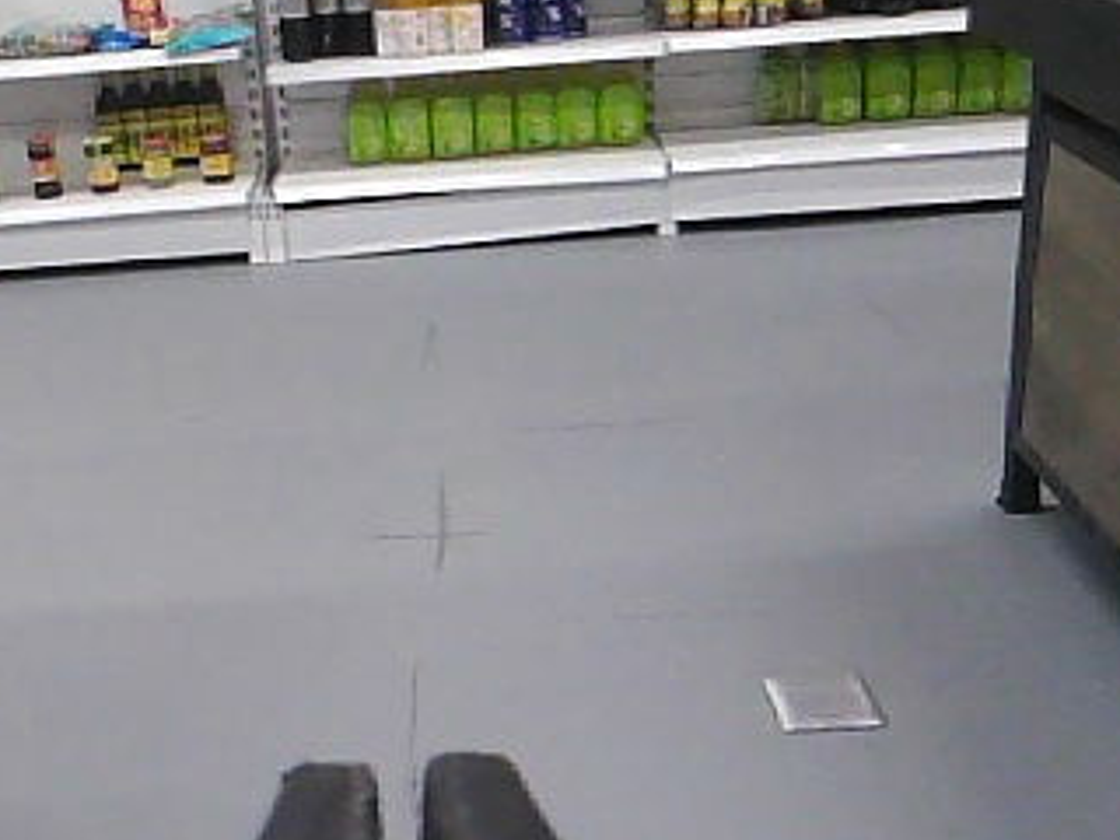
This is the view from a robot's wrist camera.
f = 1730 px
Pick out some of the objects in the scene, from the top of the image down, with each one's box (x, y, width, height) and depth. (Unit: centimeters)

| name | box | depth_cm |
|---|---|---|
| white store shelf | [266, 28, 396, 60] | 385.8 |
| green bottle | [816, 42, 48, 84] | 397.9 |
| green bottle | [476, 77, 42, 77] | 400.3 |
| green bottle | [514, 80, 46, 70] | 402.1 |

